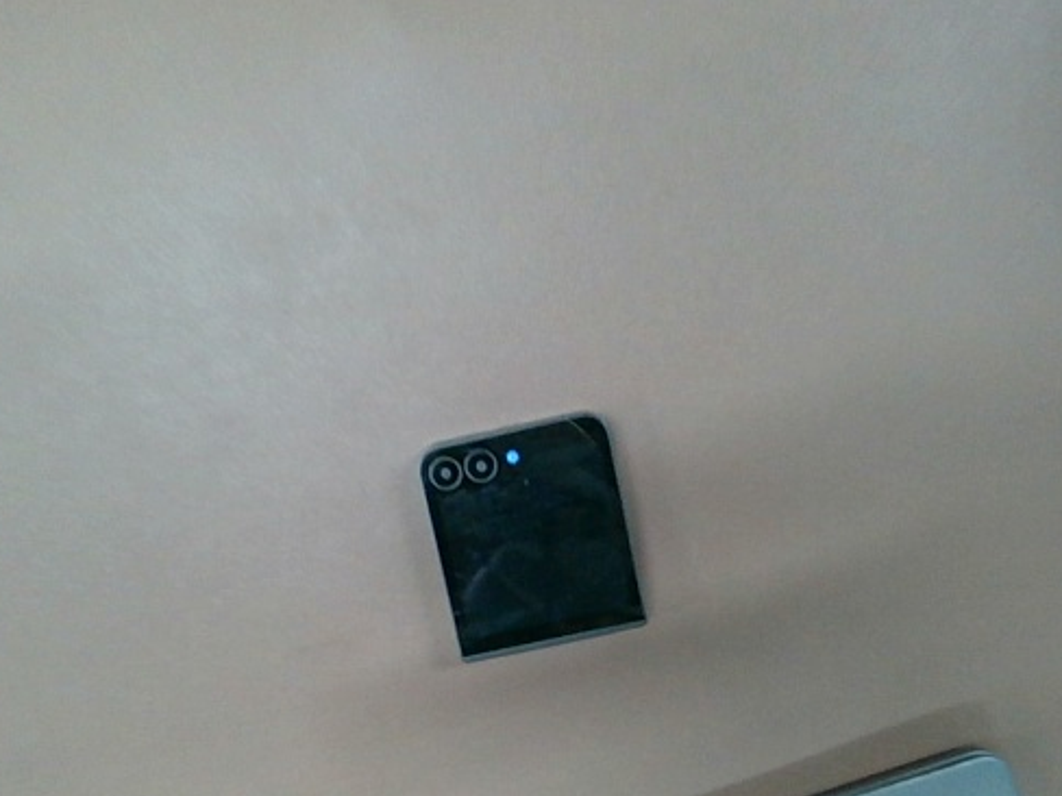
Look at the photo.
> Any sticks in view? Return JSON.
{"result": false}
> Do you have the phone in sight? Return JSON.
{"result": true}
